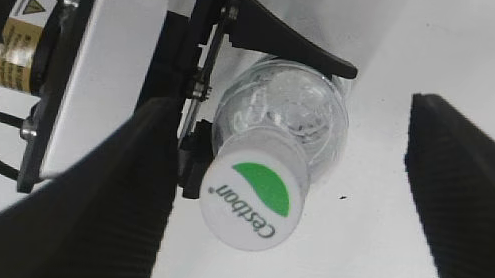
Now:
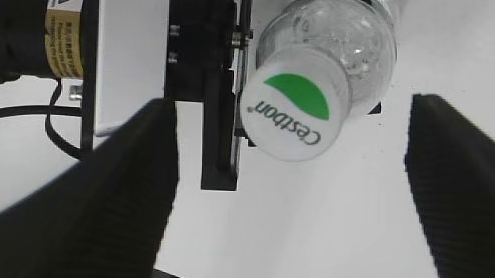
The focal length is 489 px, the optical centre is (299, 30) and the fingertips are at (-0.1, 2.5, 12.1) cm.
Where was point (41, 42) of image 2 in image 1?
out of view
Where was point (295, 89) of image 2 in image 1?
[261, 180]
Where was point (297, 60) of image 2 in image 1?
[267, 150]
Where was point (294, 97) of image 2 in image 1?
[258, 188]
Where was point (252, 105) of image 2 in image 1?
[214, 186]
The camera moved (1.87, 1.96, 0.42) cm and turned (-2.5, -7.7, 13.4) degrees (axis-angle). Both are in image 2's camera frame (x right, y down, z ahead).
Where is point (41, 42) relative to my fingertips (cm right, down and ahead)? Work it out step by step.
Same point in image 1: out of view, so can't triangulate
Estimated depth ~ 21.7 cm
Right of the camera ~ -11.3 cm
Down from the camera ~ 0.5 cm
From the fingertips = (right, down, depth) - fingertips = (-11.3, 0.5, 21.7) - (-0.1, 2.5, 12.1) = (-11.2, -2.0, 9.6) cm
Between the fingers? no
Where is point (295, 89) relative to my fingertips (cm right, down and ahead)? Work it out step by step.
Same point in image 1: (261, 180)
Lens distortion: small
With the camera's turn undone = (261, 180) rotated by (2.5, 7.7, -13.4) degrees = (359, 155)
Shift in y = 155 - 89 = 66 px
Pixels from centre = 155 - 30 = 125 px
Depth = (focal length * move down - pixels from centre * move ahead) / shift = (489 * 1.96 - 125 * 0.42) / 66 = (958.44 - 52.5) / 66 = 905.94 / 66 = 13.7 cm
Right of the camera = (x - centre x) * depth / focal length = (295 - 299) * 13.7 / 489 = -0.1 cm
Down from the camera = (y - centre y) * depth / focal length = (89 - 30) * 13.7 / 489 = 1.7 cm
From the fingertips = (right, down, depth) - fingertips = (-0.1, 1.7, 13.7) - (-0.1, 2.5, 12.1) = (0.0, -0.8, 1.6) cm
Between the fingers? no
